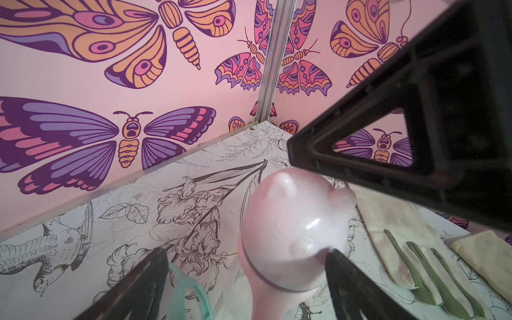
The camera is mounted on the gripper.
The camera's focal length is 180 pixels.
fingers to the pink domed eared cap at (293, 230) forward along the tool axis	0.7 cm
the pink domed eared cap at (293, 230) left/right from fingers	right by 2.5 cm
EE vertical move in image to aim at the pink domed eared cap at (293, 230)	up
